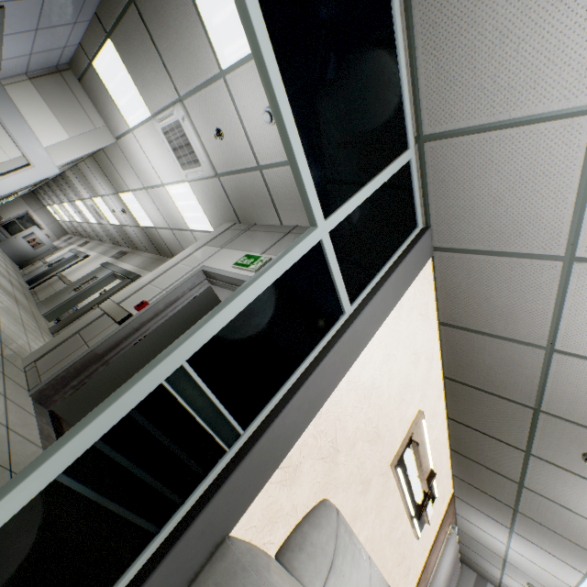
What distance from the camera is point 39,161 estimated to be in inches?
193

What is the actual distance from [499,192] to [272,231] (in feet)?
8.56

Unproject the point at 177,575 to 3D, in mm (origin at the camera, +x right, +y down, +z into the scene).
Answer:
(-539, 1310, 1363)

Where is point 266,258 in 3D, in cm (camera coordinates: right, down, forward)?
(-31, -41, 337)

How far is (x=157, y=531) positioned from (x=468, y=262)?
2936 millimetres

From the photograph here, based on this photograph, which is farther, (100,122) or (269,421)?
(100,122)

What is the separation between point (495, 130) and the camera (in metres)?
1.97

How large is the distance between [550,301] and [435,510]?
4.69 m

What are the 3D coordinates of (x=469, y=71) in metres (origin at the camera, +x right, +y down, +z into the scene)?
(1.12, -1.41, 1.87)

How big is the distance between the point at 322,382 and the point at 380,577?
273 centimetres

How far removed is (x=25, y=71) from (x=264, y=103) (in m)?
4.60

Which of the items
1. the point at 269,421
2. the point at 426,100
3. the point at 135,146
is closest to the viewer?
the point at 269,421

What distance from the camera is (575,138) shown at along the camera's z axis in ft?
5.75

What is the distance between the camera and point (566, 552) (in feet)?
15.4

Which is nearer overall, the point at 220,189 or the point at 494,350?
the point at 494,350

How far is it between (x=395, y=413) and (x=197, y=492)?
2.19m

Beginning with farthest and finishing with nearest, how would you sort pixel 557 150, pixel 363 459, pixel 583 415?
pixel 583 415 → pixel 363 459 → pixel 557 150

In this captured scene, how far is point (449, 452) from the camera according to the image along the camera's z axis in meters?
5.12

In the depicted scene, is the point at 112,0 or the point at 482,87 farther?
the point at 112,0

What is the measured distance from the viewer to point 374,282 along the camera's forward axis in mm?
2309

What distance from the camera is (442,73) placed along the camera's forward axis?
196 centimetres

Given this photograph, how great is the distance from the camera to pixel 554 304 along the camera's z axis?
8.00 feet

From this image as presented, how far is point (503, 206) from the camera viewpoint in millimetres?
2217
